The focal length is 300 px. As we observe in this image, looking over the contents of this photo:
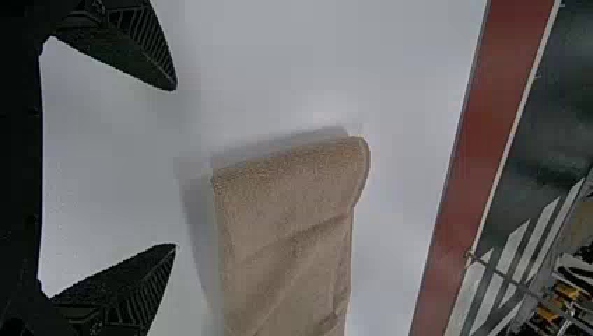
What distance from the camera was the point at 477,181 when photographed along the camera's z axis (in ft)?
8.524

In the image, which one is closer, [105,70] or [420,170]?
[105,70]

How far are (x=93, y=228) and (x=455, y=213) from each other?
284.3cm

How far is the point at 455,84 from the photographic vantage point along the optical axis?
1.337 feet

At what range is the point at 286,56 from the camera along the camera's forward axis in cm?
25.9

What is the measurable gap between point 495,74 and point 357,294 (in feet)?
7.206

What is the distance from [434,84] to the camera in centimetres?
38.4

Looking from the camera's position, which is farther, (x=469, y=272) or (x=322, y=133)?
(x=469, y=272)

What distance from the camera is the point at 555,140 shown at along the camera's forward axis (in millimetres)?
3341

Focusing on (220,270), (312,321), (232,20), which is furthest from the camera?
(312,321)

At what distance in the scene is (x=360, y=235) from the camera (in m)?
0.431

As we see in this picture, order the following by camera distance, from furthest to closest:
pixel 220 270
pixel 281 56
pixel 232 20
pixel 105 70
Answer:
1. pixel 220 270
2. pixel 281 56
3. pixel 232 20
4. pixel 105 70

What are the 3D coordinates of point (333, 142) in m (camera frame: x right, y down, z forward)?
(0.039, -0.026, 0.319)

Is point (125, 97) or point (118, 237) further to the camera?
point (118, 237)

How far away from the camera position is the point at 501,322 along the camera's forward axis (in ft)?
17.936

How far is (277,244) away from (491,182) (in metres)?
3.074

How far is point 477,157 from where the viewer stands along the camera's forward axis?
2.422 metres

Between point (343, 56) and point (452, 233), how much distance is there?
9.473 ft

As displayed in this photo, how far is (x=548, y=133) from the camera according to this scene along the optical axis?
3135 mm

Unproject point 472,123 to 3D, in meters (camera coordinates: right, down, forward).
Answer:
(1.258, -0.308, 2.160)

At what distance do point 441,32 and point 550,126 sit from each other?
3.648 meters

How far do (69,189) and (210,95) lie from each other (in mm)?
119

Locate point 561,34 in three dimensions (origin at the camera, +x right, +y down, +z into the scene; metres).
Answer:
(2.097, -1.049, 2.378)
